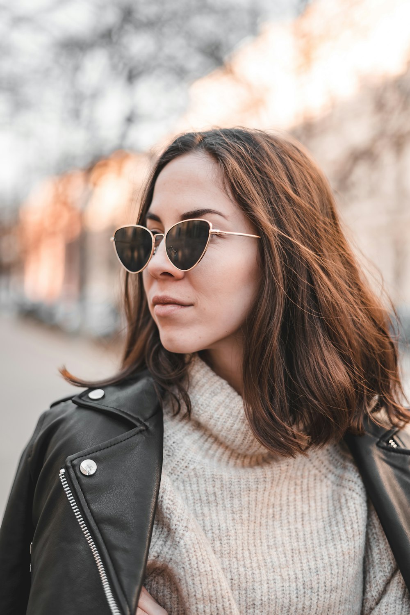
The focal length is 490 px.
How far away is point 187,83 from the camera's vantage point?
9.03 metres

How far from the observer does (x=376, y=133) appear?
799cm

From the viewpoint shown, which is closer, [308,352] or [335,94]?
[308,352]

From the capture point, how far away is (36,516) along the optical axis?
1562mm

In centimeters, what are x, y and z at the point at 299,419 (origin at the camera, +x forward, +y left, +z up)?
(176, -34, -40)

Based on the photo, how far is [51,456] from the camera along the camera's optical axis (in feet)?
5.14

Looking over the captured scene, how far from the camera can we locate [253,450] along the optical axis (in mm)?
1726

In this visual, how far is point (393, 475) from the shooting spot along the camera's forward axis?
68.7 inches

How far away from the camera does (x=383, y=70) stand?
22.8 ft

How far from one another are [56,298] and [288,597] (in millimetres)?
46226

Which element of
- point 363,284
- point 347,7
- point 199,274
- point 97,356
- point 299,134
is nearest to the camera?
point 199,274

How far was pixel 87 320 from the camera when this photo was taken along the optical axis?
1745 centimetres

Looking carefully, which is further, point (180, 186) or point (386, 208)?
point (386, 208)

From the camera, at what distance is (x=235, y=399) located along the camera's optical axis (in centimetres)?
175

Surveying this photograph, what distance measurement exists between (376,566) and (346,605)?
17 cm

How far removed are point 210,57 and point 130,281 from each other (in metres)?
7.66

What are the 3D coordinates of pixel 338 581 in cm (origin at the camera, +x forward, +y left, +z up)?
(163, -44, -90)

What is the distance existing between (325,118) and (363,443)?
7399mm

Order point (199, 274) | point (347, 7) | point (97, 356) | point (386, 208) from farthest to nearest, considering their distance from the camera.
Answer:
point (97, 356)
point (386, 208)
point (347, 7)
point (199, 274)

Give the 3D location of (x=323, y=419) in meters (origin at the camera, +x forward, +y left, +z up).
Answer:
(1.74, -0.42, -0.39)

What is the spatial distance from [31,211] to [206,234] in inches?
1190

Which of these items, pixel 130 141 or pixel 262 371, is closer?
pixel 262 371

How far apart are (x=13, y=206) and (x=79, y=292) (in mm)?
15804
